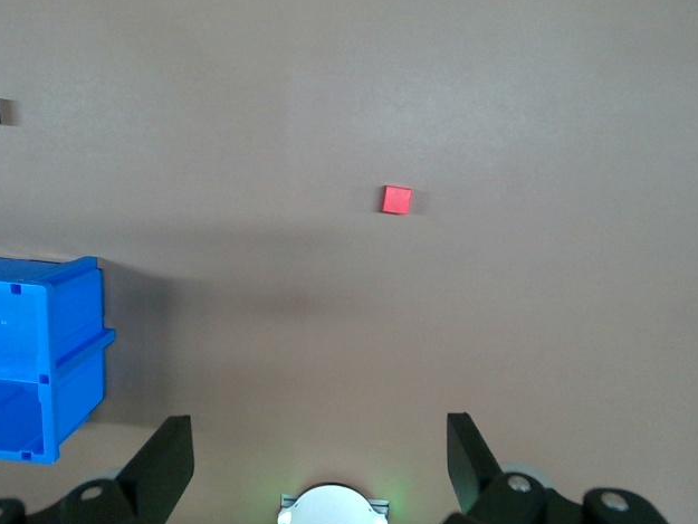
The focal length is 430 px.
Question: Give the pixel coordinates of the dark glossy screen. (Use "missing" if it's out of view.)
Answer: missing

